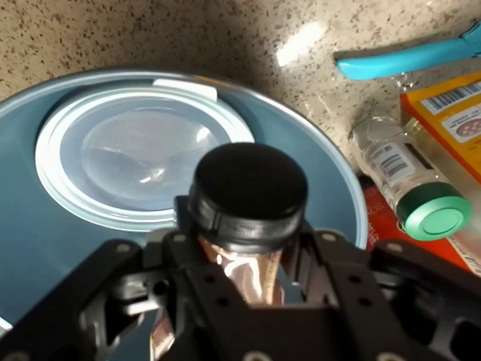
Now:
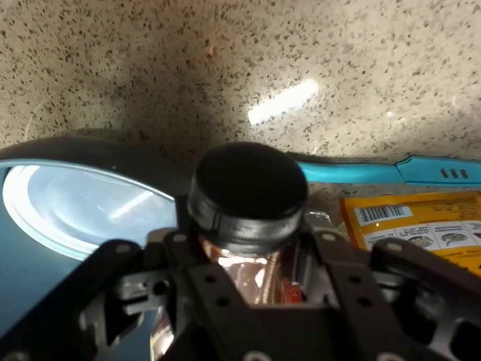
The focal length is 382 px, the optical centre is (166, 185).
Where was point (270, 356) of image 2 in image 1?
on the gripper
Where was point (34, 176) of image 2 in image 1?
[64, 141]
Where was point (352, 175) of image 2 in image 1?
[411, 62]
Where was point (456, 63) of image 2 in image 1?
out of view
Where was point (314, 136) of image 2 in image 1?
[363, 24]
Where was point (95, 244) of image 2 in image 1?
[141, 208]
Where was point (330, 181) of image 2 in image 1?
[386, 75]
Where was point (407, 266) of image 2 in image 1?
on the gripper
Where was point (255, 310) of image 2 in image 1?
on the gripper
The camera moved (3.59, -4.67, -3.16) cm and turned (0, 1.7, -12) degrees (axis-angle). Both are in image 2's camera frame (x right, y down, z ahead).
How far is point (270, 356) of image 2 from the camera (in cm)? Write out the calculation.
In image 1: it moves with the camera, so can't triangulate
Depth by eye ≈ 7.1 cm
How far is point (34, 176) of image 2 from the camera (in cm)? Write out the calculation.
In image 1: (64, 141)
Lens distortion: small
Corrected for the turn = (64, 141) rotated by (0, -1.7, 12) degrees = (63, 119)
Disparity in y = 119 − 176 = -57 px
Pixels from centre = 119 − 185 = -66 px
Depth = (focal length × move down − pixels from centre × move ahead) / disparity = (382 × (-4.67) − (-66) × (-3.16)) / (-57) = (-1783.94 − 208.56) / (-57) = -1992.5 / (-57) = 35.0 cm
